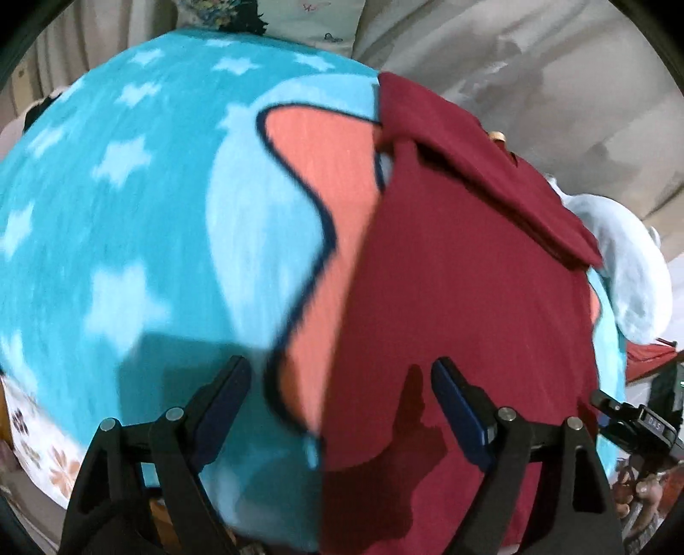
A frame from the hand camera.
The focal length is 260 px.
Out of the point at (256, 158) and the point at (299, 483), closest to the camera is the point at (299, 483).
Relative to the camera, the point at (514, 305) sits at a depth of 180 mm.
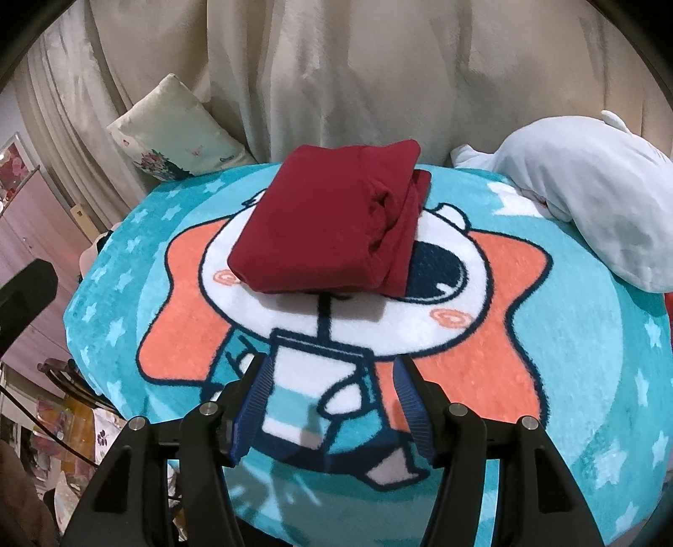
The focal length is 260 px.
Out of the point at (423, 206) and the point at (340, 256), closest to the camera is the point at (340, 256).
Relative to the camera, the point at (544, 275) sits at a depth of 213 mm.
